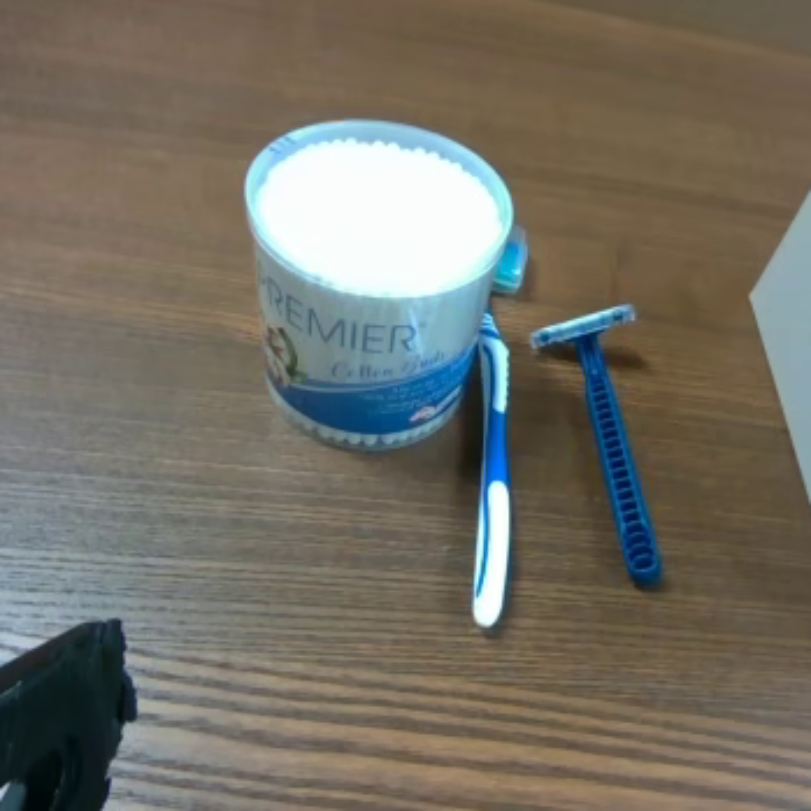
To shift a digital zoom from framing the round jar at pixel (370,289) to framing the toothbrush at pixel (493,498), which horizontal direction must the view pan in the image, left or right?
Answer:
right
In a left-right flipped copy of this picture, which side would the razor at pixel (614,449) be on relative to the round jar at pixel (370,289), right or left?
Answer:
left
If the razor at pixel (614,449) were nudged away from the picture's centre line, which way would it travel, right or left?
Answer:
right
